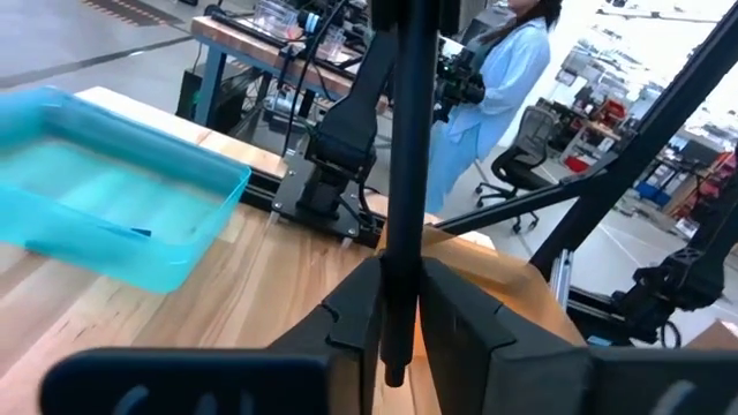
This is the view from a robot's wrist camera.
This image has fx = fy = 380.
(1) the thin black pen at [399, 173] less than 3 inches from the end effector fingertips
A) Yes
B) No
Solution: A)
